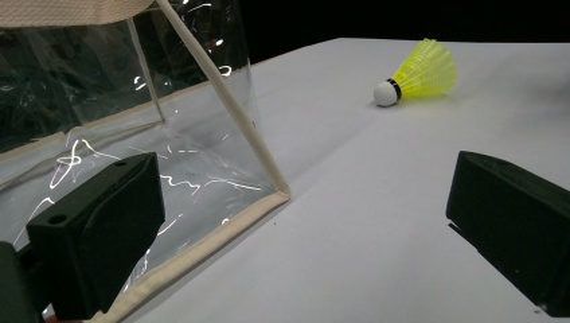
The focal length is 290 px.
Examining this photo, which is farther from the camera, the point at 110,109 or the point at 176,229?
the point at 110,109

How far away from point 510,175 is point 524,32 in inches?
31.33

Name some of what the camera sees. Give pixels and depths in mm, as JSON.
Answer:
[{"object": "shuttlecock", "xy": [421, 74], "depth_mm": 324}]

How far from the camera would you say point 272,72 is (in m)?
0.522

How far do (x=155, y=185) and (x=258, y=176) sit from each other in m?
0.163

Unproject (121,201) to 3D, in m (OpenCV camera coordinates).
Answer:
(-0.039, 0.009, 0.070)

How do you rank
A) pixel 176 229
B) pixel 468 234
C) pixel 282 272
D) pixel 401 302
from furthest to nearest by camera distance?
pixel 176 229 → pixel 282 272 → pixel 401 302 → pixel 468 234

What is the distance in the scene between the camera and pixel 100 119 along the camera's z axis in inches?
14.72

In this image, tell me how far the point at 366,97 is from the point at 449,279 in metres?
0.264

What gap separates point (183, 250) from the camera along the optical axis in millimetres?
172

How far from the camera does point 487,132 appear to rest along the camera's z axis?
0.266 metres

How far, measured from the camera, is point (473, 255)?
6.24 inches

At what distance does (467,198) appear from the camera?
8.2 cm

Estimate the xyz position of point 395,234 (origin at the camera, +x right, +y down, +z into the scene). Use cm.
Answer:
(6.7, 4.4, 17.7)

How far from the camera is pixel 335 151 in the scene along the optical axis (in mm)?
268

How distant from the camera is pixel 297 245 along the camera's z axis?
0.584 ft

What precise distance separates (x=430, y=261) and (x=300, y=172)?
118mm

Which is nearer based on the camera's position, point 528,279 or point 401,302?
point 528,279
